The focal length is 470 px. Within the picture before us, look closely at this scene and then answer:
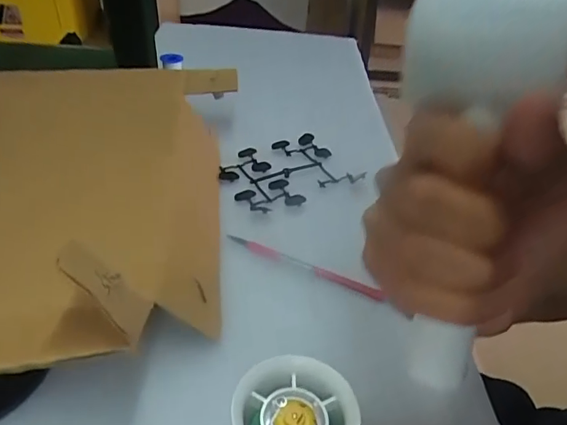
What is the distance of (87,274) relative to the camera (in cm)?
25.0

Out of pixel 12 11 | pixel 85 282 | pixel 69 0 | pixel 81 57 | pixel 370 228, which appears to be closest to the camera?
pixel 370 228

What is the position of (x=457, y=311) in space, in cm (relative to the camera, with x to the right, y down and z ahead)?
(6.2, 3.5, 16.5)

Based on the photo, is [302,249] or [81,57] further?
[81,57]

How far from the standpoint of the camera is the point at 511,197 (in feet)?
0.517

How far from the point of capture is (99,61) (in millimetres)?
846

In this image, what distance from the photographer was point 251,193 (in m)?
0.416

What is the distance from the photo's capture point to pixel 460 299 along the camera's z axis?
0.536 ft

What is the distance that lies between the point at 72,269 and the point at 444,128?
196 mm

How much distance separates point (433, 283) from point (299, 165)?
301 mm

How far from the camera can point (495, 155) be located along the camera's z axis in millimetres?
157

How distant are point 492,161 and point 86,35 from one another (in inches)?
97.18

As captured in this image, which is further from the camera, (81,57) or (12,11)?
(12,11)

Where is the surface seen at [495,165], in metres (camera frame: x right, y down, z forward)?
(0.071, -0.016, 0.157)

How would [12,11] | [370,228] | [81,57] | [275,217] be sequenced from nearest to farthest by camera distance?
1. [370,228]
2. [275,217]
3. [81,57]
4. [12,11]

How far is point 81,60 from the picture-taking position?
883 mm

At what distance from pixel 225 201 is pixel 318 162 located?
11.3 cm

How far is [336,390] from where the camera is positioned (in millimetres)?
219

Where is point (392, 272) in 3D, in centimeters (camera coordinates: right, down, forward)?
(4.2, 2.3, 17.9)

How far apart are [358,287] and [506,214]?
192 millimetres

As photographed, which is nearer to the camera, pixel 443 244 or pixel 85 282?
pixel 443 244

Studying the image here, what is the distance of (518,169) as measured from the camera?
0.515 ft
